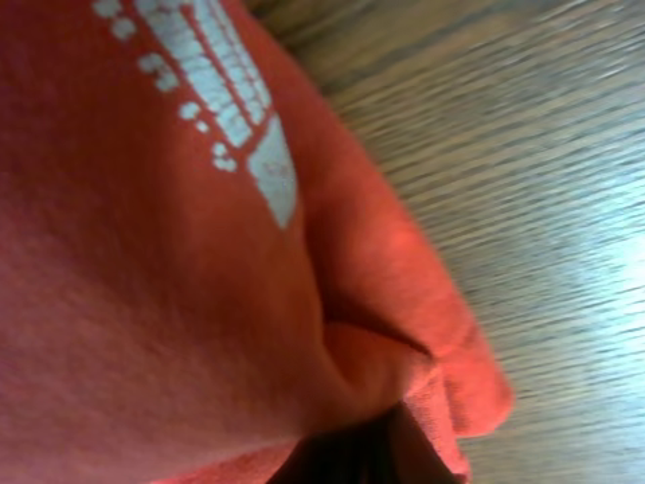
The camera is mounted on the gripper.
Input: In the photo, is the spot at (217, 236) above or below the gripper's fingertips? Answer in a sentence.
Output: In the photo, the spot at (217, 236) is above the gripper's fingertips.
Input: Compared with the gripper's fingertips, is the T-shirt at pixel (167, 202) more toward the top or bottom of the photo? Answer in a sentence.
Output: The T-shirt at pixel (167, 202) is nearer the top of the photo than the gripper's fingertips.
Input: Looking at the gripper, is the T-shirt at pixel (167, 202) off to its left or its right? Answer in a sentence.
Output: To center on the T-shirt at pixel (167, 202), the arm must translate left.
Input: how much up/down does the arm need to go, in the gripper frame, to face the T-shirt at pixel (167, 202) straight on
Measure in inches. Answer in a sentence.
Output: In the end effector frame, the vertical misalignment between the approach axis and the T-shirt at pixel (167, 202) is 1.6 inches up.
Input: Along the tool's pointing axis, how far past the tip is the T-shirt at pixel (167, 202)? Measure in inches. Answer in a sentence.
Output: The fingertips would draw even with the T-shirt at pixel (167, 202) after a forward move of 0.5 inches.
